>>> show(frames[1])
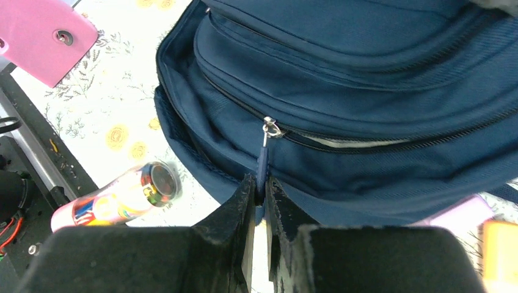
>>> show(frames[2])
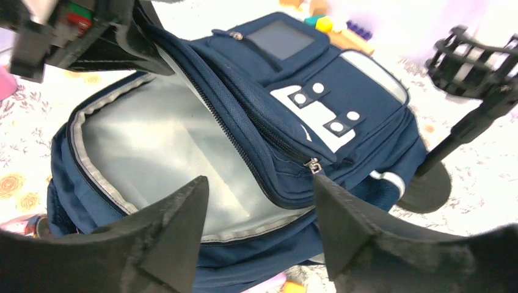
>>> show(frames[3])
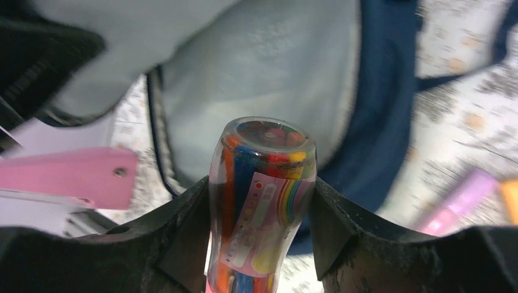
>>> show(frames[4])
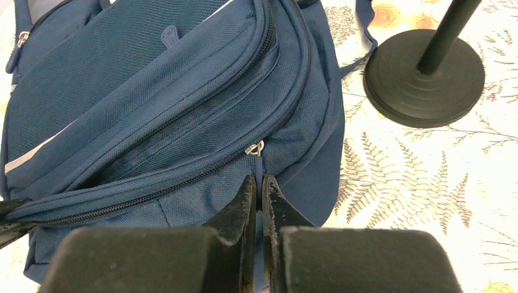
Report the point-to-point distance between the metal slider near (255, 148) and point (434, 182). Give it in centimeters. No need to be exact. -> 19 cm
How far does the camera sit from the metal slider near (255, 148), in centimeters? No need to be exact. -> 15 cm
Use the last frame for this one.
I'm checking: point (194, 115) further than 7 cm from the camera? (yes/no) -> yes
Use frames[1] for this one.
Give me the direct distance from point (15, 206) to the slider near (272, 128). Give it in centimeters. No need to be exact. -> 33 cm
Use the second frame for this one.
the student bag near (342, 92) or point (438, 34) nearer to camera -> the student bag near (342, 92)
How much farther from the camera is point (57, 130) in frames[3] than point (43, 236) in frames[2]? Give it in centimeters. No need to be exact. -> 25 cm
